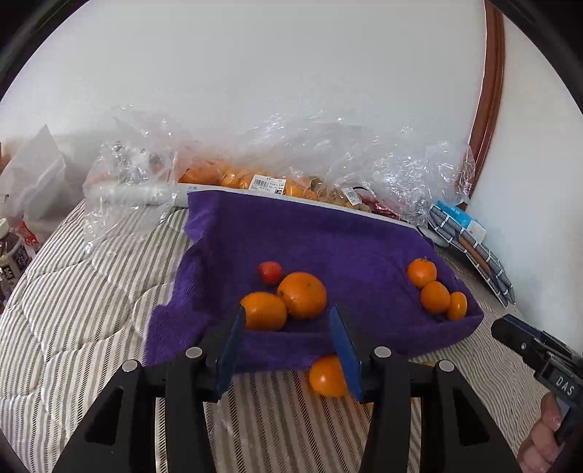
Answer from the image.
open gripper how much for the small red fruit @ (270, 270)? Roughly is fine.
It measures about 2 cm.
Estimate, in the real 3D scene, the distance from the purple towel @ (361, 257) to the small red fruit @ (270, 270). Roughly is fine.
I get 14 cm.
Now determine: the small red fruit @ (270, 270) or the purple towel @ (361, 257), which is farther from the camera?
Probably the purple towel.
